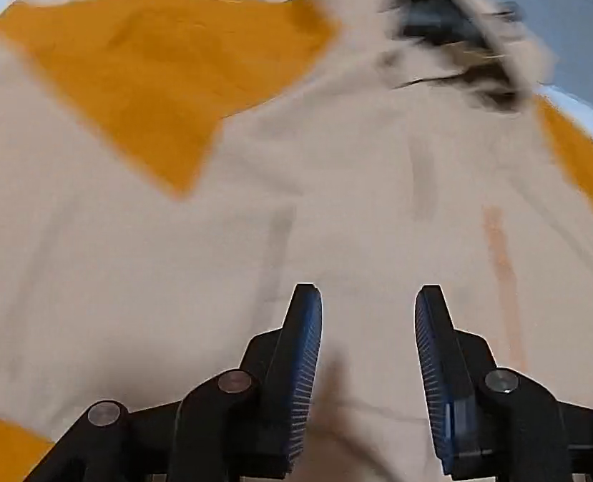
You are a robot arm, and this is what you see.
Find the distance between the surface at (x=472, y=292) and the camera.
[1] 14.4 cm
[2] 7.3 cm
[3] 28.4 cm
[3] 28.4 cm
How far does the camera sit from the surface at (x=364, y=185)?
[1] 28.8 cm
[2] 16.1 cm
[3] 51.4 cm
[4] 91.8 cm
[1] 28.8 cm
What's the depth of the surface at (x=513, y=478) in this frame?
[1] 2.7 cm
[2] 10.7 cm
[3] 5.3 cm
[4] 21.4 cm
[3] 5.3 cm
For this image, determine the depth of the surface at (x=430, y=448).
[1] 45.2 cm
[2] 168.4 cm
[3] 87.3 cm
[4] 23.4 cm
[4] 23.4 cm
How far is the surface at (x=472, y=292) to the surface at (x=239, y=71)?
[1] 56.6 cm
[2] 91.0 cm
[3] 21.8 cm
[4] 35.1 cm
[3] 21.8 cm
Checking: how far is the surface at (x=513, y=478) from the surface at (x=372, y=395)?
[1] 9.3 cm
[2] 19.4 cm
[2] 19.4 cm
